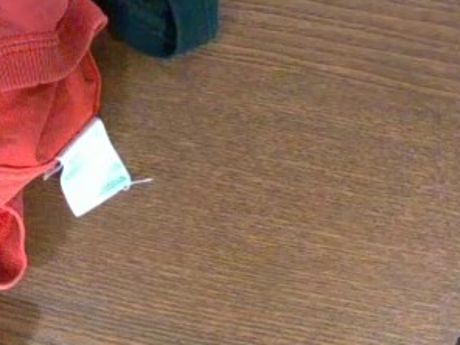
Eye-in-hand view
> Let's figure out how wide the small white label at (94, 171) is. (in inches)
I'd say 1.2 inches.
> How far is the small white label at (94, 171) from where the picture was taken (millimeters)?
I'd estimate 244 millimeters.
